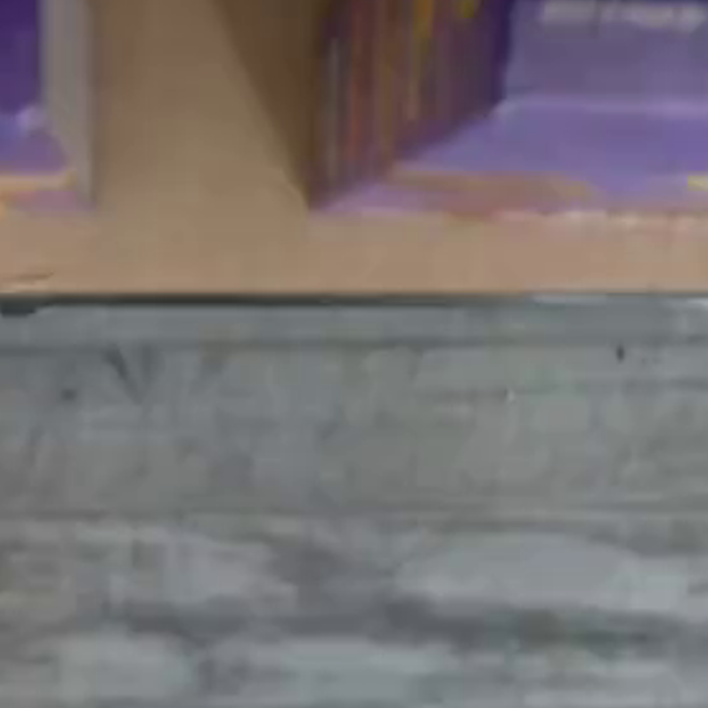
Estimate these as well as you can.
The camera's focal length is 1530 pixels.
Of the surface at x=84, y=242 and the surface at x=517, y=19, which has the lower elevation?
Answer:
surface at x=84, y=242
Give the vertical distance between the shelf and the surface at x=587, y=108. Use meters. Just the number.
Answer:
0.200
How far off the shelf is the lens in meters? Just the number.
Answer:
0.374
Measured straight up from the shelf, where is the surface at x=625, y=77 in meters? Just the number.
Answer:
0.202
